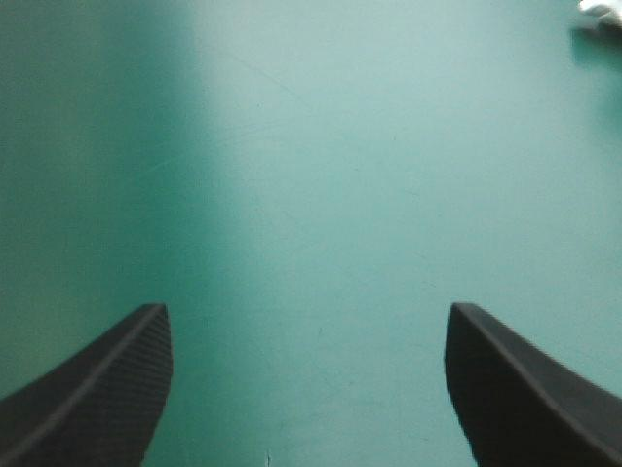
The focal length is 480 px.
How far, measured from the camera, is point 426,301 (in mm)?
282

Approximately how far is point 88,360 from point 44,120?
0.368 m

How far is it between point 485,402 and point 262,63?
407 millimetres

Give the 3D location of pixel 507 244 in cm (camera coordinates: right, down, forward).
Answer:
(12.4, 0.7, 30.9)

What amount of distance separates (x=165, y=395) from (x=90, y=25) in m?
0.490

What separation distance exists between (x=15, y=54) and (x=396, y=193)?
0.389m

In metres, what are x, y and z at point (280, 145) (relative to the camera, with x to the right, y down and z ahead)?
(-0.024, -0.069, 0.372)

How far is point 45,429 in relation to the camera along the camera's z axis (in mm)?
68

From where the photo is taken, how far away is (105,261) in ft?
0.982

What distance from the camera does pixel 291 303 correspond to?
281mm

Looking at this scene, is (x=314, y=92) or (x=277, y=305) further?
(x=314, y=92)

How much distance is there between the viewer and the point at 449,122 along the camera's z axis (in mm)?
391

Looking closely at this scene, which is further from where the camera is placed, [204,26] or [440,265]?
[204,26]

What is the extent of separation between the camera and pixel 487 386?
99 millimetres

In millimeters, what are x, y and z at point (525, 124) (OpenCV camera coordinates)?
(173, -88, 389)

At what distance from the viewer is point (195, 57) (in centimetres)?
45.4

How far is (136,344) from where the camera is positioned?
9.8 cm

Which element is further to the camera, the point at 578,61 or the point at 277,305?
the point at 578,61

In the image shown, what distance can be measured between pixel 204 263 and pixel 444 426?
0.161m

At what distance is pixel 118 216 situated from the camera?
1.062 feet

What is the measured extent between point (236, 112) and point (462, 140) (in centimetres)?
18.5
